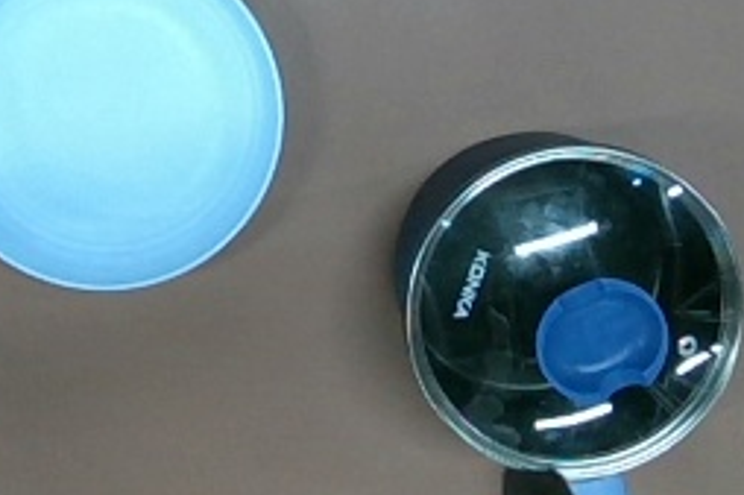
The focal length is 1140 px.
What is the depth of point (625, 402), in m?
0.57
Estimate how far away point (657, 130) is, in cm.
65.0
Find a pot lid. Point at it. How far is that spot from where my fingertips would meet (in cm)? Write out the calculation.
Where the fingertips would meet: at (170, 493), depth ≈ 16.4 cm
Pot lid: at (581, 306), depth ≈ 53.5 cm
Ahead = object depth − fingertip depth = 53.5 − 16.4 = 37.1 cm
Right of the fingertips ≈ 17.0 cm
Down from the fingertips ≈ 4.7 cm
Total distance = √(ahead² + right² + down²) = √(37.1² + 17.0² + 4.7²) = 41.1 cm
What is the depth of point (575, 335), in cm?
53.5
